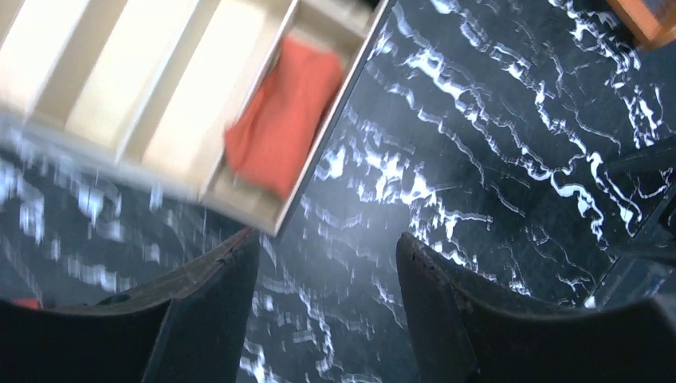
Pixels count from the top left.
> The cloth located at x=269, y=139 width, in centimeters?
5.0cm
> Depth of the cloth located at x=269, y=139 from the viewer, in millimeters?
240mm
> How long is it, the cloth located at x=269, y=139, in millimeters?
107mm
